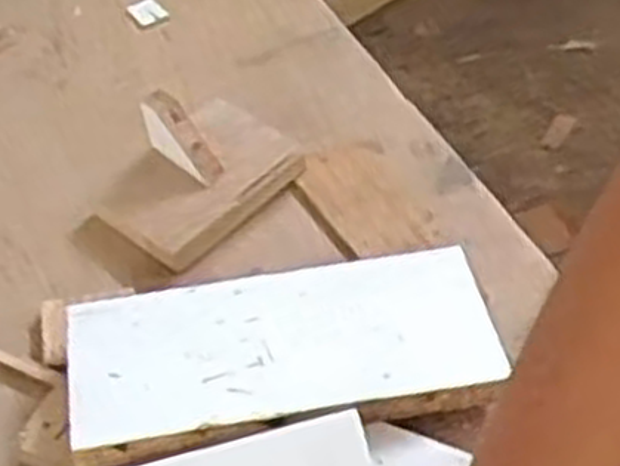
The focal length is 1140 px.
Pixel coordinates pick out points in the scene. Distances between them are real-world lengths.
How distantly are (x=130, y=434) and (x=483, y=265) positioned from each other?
0.760 feet

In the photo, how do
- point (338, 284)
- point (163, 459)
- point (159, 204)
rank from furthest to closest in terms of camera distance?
point (159, 204), point (338, 284), point (163, 459)

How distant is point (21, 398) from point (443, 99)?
1.405 m

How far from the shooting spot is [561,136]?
1857 mm

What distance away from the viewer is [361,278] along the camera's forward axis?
0.632 m

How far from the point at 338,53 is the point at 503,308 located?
25.8 cm

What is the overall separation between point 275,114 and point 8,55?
0.716 feet

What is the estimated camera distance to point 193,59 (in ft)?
2.684

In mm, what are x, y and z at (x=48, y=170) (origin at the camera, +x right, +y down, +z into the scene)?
(-169, -40, 745)

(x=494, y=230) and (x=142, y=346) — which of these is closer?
(x=142, y=346)

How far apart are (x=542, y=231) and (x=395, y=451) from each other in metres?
1.162

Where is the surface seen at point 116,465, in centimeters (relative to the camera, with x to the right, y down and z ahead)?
(-9.4, 11.2, 54.9)

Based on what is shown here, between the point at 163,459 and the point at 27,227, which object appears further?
the point at 27,227

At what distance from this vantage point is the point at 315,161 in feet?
2.379

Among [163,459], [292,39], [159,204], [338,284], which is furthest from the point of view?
[292,39]

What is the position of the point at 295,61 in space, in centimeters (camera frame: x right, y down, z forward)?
(-1.0, -12.0, 80.7)

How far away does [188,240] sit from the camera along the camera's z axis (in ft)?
2.240

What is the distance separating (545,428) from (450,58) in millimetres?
1681

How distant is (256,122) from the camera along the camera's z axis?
2.452 feet

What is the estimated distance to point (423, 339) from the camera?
0.596 metres

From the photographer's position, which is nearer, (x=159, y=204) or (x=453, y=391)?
(x=453, y=391)

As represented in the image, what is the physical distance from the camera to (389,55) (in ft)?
6.532

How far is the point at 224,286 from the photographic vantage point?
0.629m
